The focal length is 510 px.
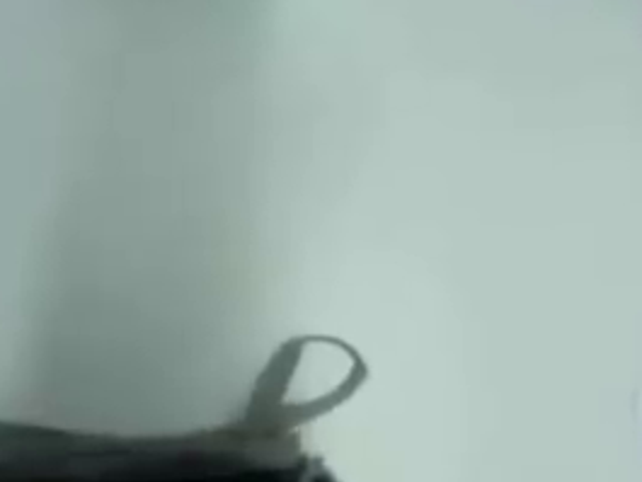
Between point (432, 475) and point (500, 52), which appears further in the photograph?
point (500, 52)

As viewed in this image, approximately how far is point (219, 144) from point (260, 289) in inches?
3.21

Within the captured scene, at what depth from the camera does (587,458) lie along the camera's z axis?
20.0 cm

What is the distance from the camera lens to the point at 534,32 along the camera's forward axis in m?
0.352

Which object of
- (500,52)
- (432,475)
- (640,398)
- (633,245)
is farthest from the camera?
(500,52)

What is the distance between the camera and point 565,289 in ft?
0.791

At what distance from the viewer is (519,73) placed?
320 mm

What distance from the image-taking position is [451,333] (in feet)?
0.722

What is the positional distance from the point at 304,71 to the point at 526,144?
0.448 ft

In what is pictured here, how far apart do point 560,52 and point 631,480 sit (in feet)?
0.965

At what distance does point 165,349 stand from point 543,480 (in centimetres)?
17.3

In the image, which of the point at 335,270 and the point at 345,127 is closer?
the point at 335,270

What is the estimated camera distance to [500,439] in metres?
0.200

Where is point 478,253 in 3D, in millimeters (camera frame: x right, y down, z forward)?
(77, 5, 243)

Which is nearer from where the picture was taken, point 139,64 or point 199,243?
point 199,243

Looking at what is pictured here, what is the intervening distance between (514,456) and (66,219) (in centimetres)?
22.9

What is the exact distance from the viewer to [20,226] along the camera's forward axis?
0.214 m

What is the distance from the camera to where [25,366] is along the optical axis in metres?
0.183

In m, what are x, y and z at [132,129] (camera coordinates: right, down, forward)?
(-0.095, -0.060, 0.250)

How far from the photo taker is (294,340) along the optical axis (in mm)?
207

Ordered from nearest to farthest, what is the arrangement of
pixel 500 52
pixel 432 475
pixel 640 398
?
pixel 432 475
pixel 640 398
pixel 500 52

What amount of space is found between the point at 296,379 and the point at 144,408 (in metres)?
0.062

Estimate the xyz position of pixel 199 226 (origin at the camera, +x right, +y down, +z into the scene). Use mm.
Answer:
(-54, -7, 227)
